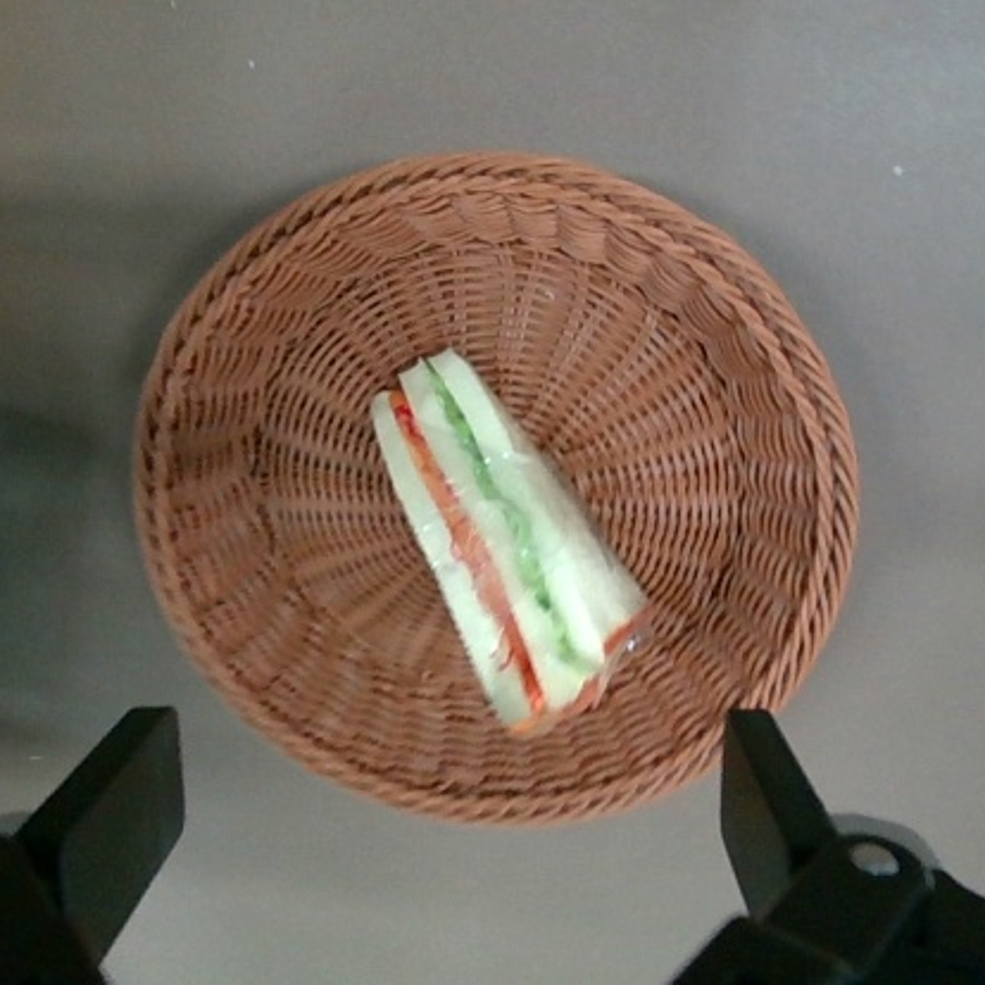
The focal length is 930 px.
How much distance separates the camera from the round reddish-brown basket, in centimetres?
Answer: 36.1cm
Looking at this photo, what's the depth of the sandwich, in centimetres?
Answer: 32.9cm
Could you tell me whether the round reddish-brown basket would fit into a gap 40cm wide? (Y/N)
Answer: Y
